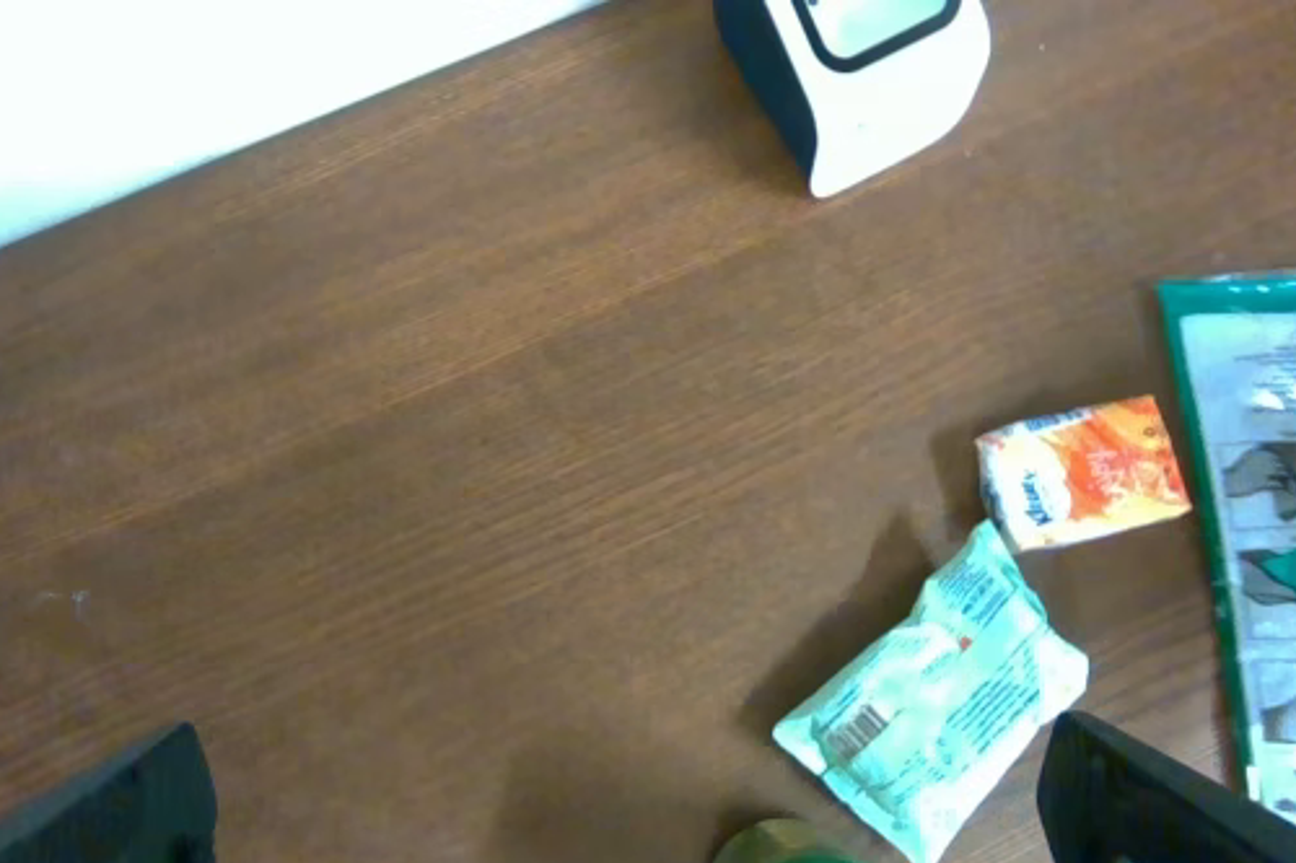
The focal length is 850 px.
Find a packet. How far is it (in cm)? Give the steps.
Pixel: (908, 734)
Endpoints: (848, 804), (1042, 610)
Apparent size = sqrt((1042 - 848)^2 + (804 - 610)^2) = 274 px
Real size ≈ 11.1 cm
Distance = focal length * real size / apparent size = 850 * 11.1 / 274 = 34.4 cm
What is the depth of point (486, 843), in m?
0.354
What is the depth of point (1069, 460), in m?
0.364
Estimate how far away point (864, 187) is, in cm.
41.2
